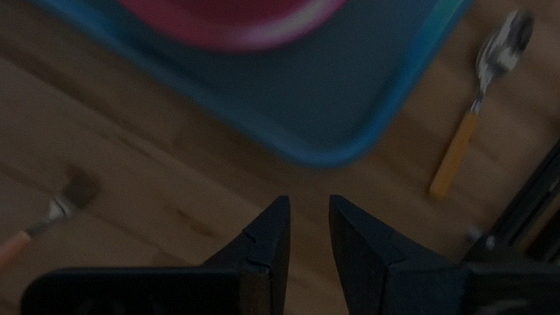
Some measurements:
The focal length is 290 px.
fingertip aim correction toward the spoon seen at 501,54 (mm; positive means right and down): 209, -53
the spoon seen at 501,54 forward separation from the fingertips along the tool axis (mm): 210
